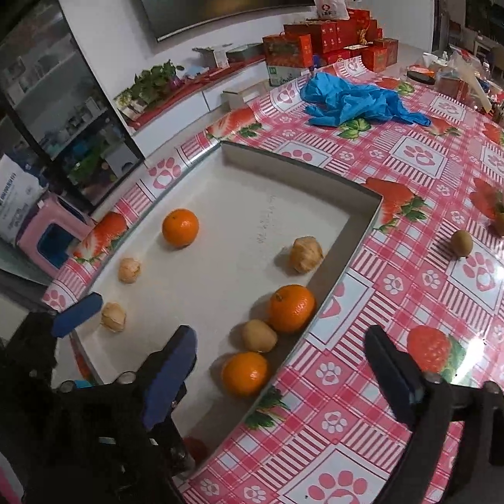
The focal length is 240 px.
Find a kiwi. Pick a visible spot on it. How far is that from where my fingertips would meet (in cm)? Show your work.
Where the fingertips would meet: at (280, 330), depth ≈ 12.9 cm
Kiwi: at (259, 335), depth ≈ 16.5 cm
Ahead = object depth − fingertip depth = 16.5 − 12.9 = 3.6 cm
Right of the fingertips ≈ -1.5 cm
Down from the fingertips ≈ 1.4 cm
Distance = √(ahead² + right² + down²) = √(3.6² + (-1.5)² + 1.4²) = 4.1 cm
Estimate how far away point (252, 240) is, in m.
0.230
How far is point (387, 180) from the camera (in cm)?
24.6
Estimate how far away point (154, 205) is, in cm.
23.7
